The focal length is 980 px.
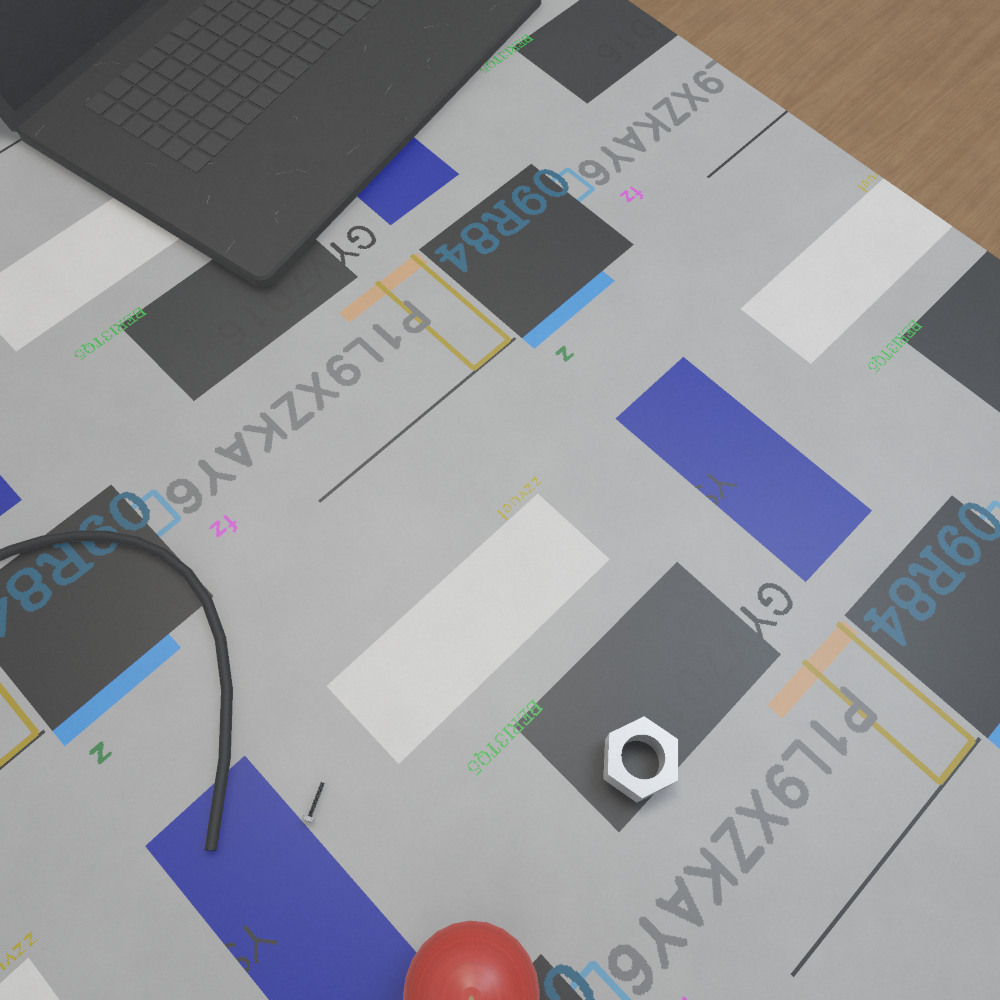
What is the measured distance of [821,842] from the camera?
544mm

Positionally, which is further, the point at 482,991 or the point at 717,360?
the point at 717,360

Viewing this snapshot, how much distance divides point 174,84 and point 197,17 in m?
0.071

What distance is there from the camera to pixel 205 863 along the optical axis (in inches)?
20.94

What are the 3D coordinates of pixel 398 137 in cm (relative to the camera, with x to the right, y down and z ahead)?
(-7.6, -27.0, 72.8)

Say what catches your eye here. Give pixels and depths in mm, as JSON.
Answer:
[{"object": "nut", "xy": [660, 746], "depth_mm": 546}]

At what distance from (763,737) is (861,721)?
5.9cm

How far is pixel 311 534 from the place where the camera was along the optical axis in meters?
0.611

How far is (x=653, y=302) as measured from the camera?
27.08 inches

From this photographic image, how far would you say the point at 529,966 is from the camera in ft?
1.561

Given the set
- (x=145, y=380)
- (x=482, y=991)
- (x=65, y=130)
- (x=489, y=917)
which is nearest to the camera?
(x=482, y=991)

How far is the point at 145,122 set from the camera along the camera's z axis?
28.61 inches

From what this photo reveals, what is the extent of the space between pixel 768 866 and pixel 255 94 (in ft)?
2.104

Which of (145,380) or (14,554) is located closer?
(14,554)

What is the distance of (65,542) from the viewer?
1.974 feet

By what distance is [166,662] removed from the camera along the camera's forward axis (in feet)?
1.890

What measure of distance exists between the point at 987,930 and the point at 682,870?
0.544 feet

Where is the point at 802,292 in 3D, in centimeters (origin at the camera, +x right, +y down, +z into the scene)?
(21.5, -14.7, 69.4)
